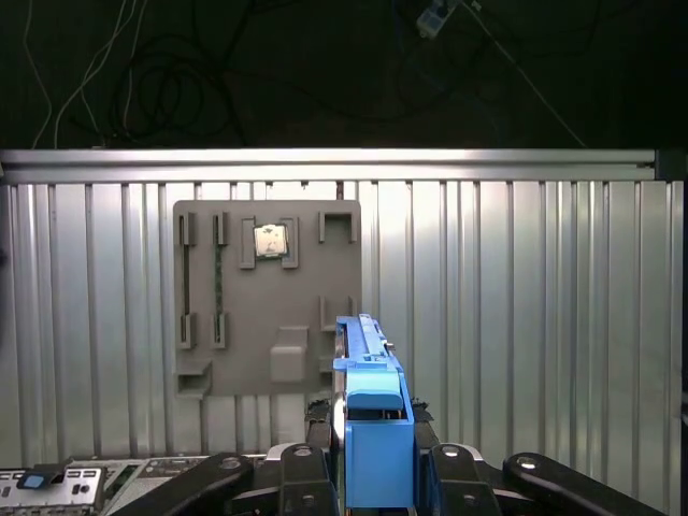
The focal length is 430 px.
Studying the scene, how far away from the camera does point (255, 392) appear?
47.6 centimetres

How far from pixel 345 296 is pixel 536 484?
0.380 m

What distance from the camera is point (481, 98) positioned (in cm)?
131.1

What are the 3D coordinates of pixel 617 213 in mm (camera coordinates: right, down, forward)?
(326, -59, 502)

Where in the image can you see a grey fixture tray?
(270, 356)

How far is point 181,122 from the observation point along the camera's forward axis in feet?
4.120

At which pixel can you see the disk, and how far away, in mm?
(366, 356), 162 mm

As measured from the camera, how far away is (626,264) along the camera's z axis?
504mm

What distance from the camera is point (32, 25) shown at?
123.4 cm

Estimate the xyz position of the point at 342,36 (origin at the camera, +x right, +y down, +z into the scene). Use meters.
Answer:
(-0.004, -0.681, 1.267)

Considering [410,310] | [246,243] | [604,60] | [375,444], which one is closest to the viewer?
[375,444]

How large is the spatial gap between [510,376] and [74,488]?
44.7 centimetres

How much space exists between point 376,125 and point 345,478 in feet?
4.150

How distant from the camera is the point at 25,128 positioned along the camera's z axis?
124.0cm

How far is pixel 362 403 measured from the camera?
129 mm

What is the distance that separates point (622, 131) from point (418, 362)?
51.04 inches

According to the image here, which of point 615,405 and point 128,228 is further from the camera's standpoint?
point 615,405

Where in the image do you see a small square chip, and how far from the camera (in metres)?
[270, 242], 0.457 metres

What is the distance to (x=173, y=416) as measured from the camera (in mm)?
476
